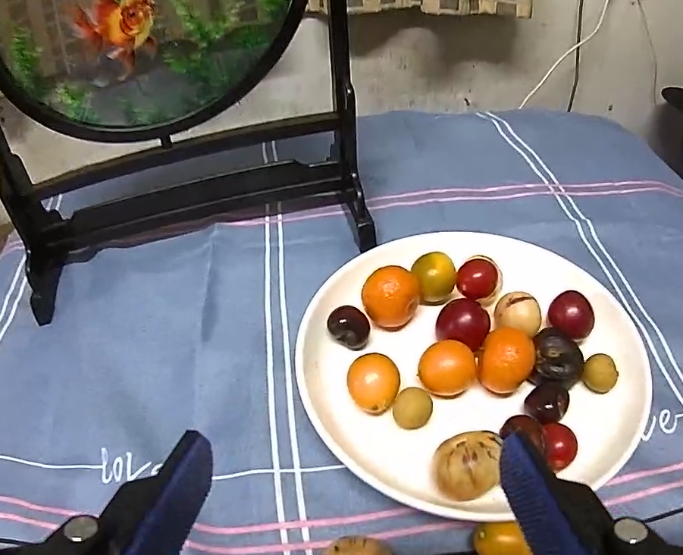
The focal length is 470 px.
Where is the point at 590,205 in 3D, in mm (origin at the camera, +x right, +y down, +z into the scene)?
(268, -83, 451)

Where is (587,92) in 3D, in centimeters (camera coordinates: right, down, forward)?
(65.8, -51.6, 106.7)

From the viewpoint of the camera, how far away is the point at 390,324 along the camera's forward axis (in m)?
0.35

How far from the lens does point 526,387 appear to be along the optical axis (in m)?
0.31

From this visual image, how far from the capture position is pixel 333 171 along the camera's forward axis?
1.524 feet

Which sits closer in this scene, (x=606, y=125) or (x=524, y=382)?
(x=524, y=382)

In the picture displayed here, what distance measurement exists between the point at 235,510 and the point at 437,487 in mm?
128

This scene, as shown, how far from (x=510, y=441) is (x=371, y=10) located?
3.101 ft

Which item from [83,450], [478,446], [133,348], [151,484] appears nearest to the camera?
[151,484]

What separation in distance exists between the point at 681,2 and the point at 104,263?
4.833 feet

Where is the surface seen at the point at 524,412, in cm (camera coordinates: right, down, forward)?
(12.1, 8.7, 28.1)

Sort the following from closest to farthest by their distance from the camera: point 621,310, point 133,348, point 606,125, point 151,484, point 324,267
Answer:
1. point 151,484
2. point 621,310
3. point 133,348
4. point 324,267
5. point 606,125

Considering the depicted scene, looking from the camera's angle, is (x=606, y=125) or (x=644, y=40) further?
(x=644, y=40)

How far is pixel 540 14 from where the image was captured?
92.9 centimetres

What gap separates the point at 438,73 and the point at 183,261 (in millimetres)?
868

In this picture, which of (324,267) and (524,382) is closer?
(524,382)

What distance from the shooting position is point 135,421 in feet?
1.02

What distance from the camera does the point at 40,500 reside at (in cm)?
26.1

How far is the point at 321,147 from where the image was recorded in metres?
0.58

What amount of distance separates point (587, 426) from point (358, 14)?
3.164ft

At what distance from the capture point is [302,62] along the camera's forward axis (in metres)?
1.00

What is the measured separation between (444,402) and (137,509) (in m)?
0.26

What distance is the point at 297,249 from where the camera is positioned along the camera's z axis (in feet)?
1.49
